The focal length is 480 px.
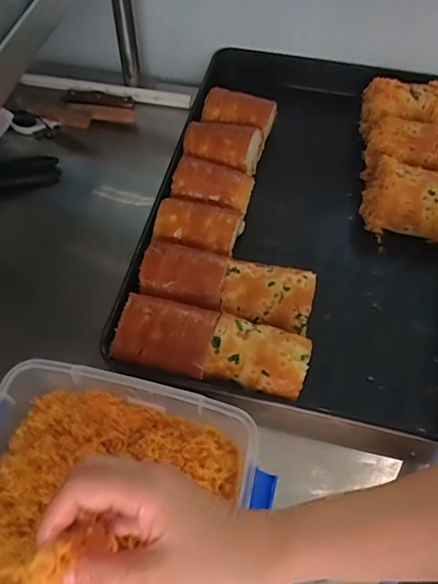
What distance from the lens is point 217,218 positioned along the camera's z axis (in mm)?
586

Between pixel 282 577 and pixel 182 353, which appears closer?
pixel 282 577

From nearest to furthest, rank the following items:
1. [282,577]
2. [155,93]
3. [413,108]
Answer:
1. [282,577]
2. [413,108]
3. [155,93]

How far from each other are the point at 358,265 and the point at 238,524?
1.407 feet

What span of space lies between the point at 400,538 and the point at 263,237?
443mm

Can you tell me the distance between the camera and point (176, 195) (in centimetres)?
63.5

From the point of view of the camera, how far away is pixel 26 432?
0.45 m

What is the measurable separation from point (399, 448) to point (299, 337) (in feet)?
0.55

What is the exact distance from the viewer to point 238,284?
537mm

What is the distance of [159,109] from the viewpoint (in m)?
0.84

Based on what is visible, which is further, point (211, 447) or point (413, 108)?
point (413, 108)

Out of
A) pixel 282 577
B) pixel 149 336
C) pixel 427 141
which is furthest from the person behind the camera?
pixel 427 141

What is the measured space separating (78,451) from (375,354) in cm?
35.4

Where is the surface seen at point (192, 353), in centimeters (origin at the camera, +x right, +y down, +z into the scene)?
(-2.8, 6.4, 49.9)

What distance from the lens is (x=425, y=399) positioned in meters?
0.55

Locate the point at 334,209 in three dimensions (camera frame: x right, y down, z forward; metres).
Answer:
(0.170, -0.122, 0.708)

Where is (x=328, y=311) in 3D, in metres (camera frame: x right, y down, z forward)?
(0.138, 0.025, 0.612)

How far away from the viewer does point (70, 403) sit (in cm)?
46.6

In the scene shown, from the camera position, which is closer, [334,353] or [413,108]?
[334,353]

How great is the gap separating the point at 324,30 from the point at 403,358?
0.74 m

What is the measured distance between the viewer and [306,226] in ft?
2.23

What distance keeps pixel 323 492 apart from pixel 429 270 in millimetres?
313

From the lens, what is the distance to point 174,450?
0.43 m
